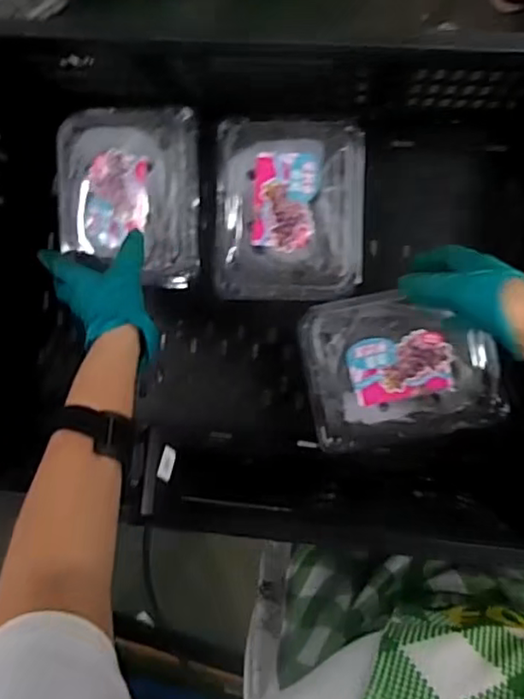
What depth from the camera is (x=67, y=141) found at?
2.044 ft

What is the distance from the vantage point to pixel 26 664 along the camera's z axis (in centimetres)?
29.2

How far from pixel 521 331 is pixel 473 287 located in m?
0.043

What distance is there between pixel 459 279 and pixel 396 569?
0.941ft

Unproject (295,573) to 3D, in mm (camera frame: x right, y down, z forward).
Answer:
(34, 216, 630)

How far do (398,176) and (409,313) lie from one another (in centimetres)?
22.9

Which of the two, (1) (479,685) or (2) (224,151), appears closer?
(1) (479,685)

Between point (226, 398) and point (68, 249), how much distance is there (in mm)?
242

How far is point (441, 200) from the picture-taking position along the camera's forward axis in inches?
28.15

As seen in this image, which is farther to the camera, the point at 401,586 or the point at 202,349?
the point at 202,349

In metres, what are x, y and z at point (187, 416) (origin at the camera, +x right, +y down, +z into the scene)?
(-0.085, 0.074, 0.734)

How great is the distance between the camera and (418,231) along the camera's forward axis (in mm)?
743

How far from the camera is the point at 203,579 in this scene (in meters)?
1.598

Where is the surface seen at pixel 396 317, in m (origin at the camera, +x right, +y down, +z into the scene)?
(0.132, -0.034, 0.604)

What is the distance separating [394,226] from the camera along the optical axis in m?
0.763

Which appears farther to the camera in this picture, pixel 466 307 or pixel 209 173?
pixel 209 173

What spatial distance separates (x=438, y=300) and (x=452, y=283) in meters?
0.017

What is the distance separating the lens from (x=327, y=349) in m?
0.604

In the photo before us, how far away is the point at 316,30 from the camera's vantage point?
1.535m

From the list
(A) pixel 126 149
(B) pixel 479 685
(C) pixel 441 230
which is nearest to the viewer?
(B) pixel 479 685

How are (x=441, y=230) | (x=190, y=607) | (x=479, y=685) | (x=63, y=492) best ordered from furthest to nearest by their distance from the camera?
(x=190, y=607), (x=441, y=230), (x=63, y=492), (x=479, y=685)

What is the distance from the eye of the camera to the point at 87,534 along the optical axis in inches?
15.73

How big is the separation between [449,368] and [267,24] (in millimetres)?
1292
